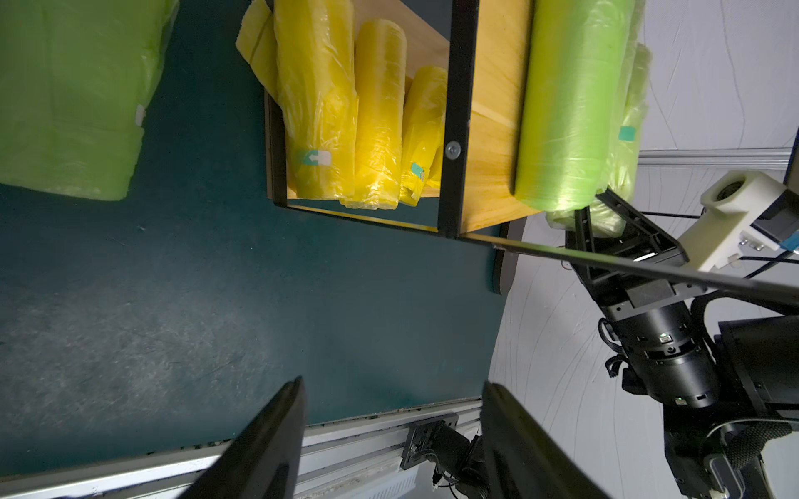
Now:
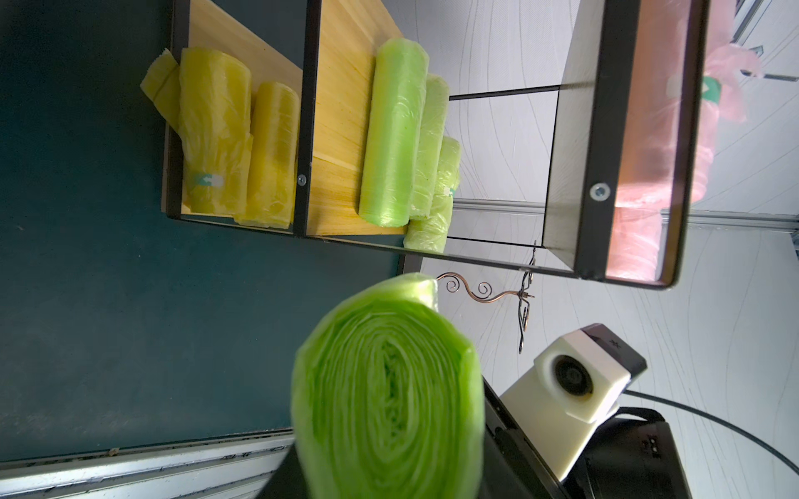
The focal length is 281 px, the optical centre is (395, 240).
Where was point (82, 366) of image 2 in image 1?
[213, 363]
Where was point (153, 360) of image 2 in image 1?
[273, 353]
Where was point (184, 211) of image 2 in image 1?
[290, 196]
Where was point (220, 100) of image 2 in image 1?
[323, 49]
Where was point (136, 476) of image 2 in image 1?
hidden
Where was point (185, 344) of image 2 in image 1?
[299, 335]
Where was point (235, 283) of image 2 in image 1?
[341, 270]
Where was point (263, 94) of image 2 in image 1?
[365, 38]
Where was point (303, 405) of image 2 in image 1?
moved
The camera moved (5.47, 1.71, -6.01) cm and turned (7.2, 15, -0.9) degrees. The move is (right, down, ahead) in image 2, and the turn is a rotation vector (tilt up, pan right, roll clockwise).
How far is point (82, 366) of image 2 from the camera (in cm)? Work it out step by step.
In image 1: (213, 363)
Lens distortion: small
Corrected for the turn = (213, 363) rotated by (-7.2, -15, 0.9) degrees = (58, 444)
Shift in y = 444 - 366 = 78 px
Pixels from centre = 444 - 240 = 204 px
Depth = (focal length * move down - pixels from centre * move ahead) / shift = (281 * 1.71 - 204 * (-6.01)) / 78 = (480.51 - (-1226.04)) / 78 = 1706.55 / 78 = 21.9 cm
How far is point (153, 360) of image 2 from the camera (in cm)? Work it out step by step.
In image 1: (273, 353)
Lens distortion: small
Corrected for the turn = (273, 353) rotated by (-7.2, -15, 0.9) degrees = (156, 419)
Shift in y = 419 - 360 = 59 px
Pixels from centre = 419 - 240 = 179 px
Depth = (focal length * move down - pixels from centre * move ahead) / shift = (281 * 1.71 - 179 * (-6.01)) / 59 = (480.51 - (-1075.79)) / 59 = 1556.3 / 59 = 26.4 cm
